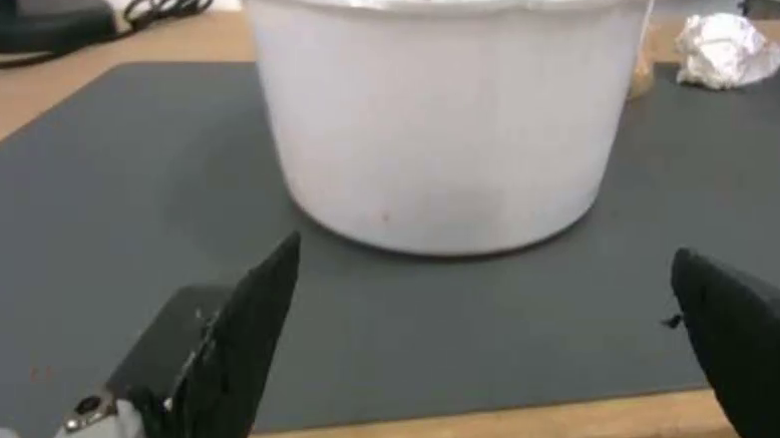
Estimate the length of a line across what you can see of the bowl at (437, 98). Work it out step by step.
Physical size ≈ 17.1 cm
Edge pixels: (262, 90), (623, 107)
Size in the image = √((623 - 262)² + (107 - 90)²) = 361 px
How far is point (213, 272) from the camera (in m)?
0.211
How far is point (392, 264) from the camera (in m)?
0.223
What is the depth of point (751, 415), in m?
0.096
